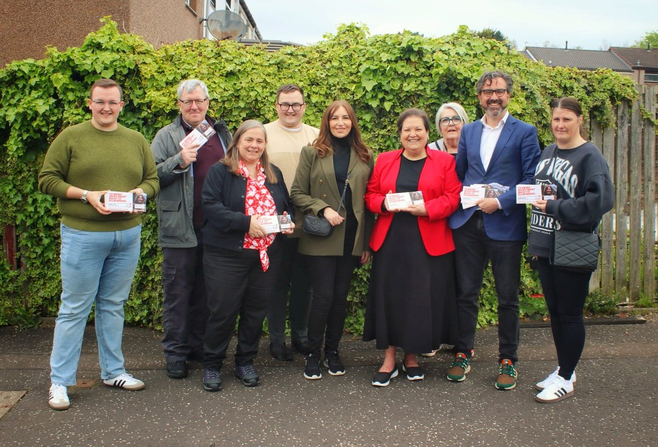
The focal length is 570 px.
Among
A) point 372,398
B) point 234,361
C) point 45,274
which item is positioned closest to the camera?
point 372,398

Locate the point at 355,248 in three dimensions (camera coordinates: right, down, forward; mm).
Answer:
(196, 188, 4285)

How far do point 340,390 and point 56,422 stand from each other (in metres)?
1.88

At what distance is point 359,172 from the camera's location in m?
4.34

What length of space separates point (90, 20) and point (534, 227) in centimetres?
890

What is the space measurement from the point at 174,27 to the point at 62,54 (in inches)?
305

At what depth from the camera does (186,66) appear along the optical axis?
5.39 m

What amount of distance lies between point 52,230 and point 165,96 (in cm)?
173

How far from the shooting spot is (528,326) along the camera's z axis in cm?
579

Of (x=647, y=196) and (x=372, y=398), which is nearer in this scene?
(x=372, y=398)

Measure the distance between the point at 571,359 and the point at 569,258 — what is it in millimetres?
773

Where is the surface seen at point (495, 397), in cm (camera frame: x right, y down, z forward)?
(117, 123, 402)

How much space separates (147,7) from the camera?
10.7 metres

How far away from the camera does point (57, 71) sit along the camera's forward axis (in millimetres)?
5332

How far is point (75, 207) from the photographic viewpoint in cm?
380

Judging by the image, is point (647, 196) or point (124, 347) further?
point (647, 196)

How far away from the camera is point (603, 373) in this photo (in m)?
4.47

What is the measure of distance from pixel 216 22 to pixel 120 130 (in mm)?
5716

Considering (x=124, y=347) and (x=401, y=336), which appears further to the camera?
(x=124, y=347)

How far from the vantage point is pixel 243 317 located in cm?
430

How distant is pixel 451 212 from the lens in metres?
4.21

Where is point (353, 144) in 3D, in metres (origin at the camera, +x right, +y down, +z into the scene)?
(0.19, -0.61, 4.41)

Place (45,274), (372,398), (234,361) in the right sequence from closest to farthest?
(372,398) → (234,361) → (45,274)
